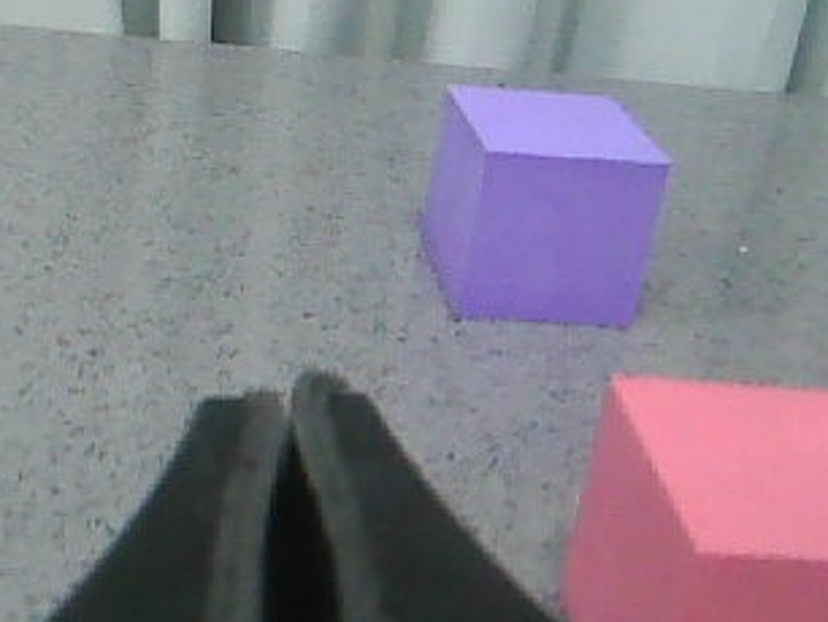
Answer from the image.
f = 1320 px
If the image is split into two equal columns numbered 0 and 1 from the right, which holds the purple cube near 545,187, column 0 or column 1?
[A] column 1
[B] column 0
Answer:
B
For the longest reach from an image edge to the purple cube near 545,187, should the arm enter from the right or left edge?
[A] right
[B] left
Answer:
B
